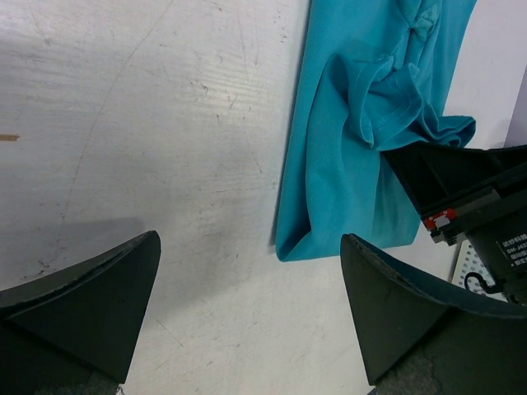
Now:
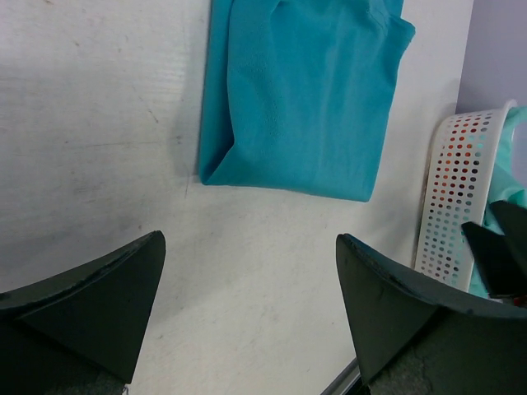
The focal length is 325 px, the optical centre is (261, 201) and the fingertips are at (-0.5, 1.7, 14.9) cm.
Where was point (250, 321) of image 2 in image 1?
[304, 338]
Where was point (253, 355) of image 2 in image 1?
[301, 368]
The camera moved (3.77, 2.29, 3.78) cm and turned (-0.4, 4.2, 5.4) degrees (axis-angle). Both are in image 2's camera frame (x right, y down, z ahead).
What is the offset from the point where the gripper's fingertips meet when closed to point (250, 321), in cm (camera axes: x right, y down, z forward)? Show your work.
Same point in image 1: (304, 338)
Lens distortion: small
Without the rotation = (304, 338) rotated by (0.4, -4.2, -5.4) degrees = (292, 331)
Shift in x = 292 − 250 = 42 px
Pixels from centre = 292 − 261 = 31 px
Depth = (focal length × move right − pixels from centre × move ahead) / shift = (325 × 3.77 − 31 × 3.78) / 42 = (1225.25 − 117.18) / 42 = 1108.07 / 42 = 26.4 cm
Right of the camera = (x − centre x) × depth / focal length = (250 − 261) × 26.4 / 325 = -0.9 cm
Down from the camera = (y − centre y) × depth / focal length = (321 − 201) × 26.4 / 325 = 9.7 cm
Offset = (right, down, depth) − fingertips = (-0.9, 9.7, 26.4) − (-0.5, 1.7, 14.9) = (-0.4, 8.0, 11.5) cm
Between the fingers? no
